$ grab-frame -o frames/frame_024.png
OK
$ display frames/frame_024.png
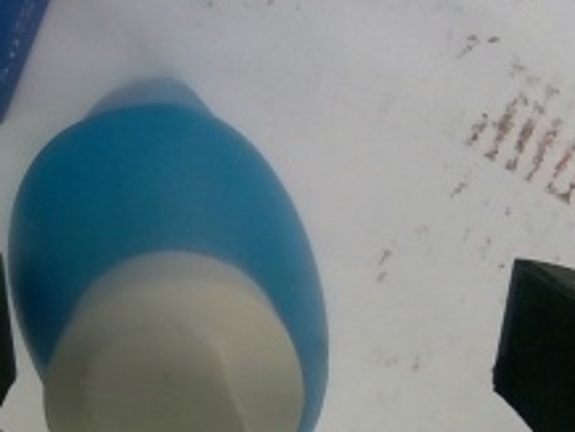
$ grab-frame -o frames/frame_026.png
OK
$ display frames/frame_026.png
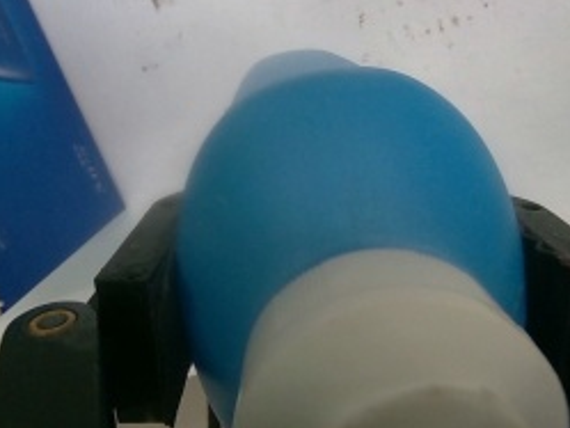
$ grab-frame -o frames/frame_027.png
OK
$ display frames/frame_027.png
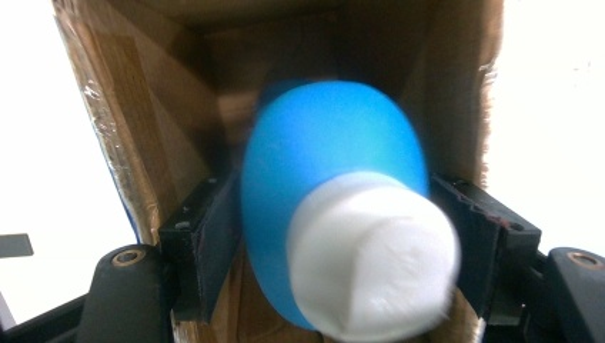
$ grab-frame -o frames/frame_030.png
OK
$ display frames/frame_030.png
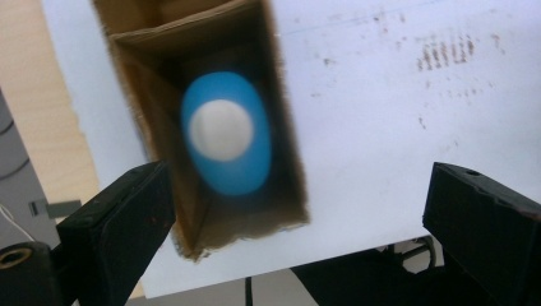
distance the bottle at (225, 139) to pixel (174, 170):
7.3 centimeters
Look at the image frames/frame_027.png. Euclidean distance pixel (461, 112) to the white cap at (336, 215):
6.9 centimeters
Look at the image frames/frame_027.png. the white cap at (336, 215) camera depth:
6.1 centimeters
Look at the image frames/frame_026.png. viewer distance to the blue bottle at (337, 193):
7.4 centimeters
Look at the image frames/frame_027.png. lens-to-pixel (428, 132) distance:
11.8 centimeters
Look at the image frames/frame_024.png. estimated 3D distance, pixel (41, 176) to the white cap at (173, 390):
4.8 centimeters
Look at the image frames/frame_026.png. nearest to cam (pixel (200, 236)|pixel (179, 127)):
pixel (200, 236)
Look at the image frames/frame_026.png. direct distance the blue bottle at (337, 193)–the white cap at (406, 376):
3.1 centimeters
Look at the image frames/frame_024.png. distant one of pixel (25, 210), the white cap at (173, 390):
pixel (25, 210)
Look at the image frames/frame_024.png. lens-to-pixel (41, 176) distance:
9.0 centimeters
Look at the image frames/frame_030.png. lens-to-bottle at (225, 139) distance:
15.9 centimeters
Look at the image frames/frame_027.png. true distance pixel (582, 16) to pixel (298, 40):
22.8 centimeters
